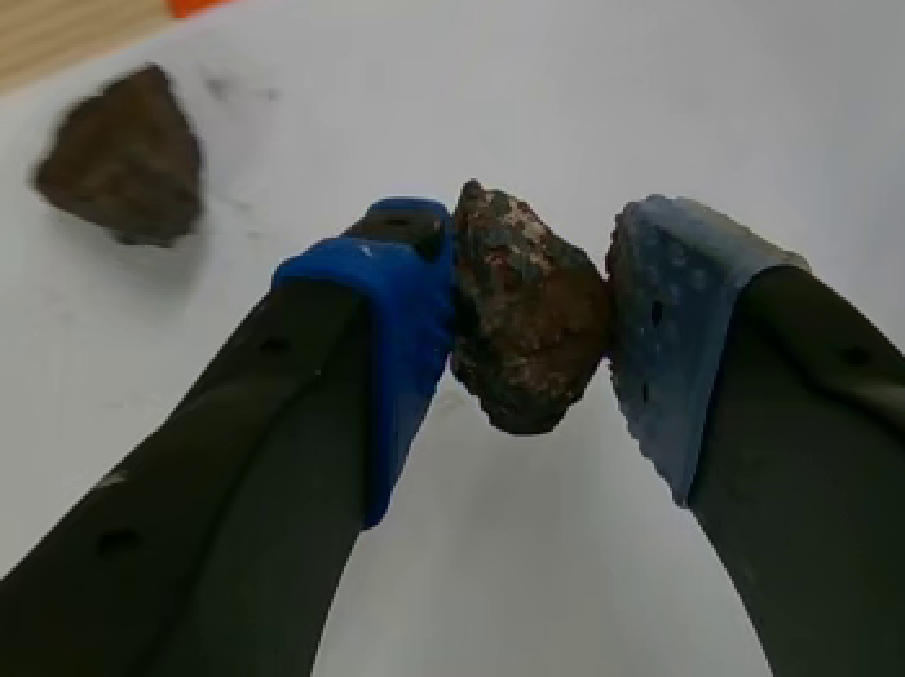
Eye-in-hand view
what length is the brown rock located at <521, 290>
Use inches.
About 1.3 inches.
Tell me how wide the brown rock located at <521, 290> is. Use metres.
About 0.022 metres, judging by the image.
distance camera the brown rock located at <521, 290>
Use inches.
That's 5.5 inches.
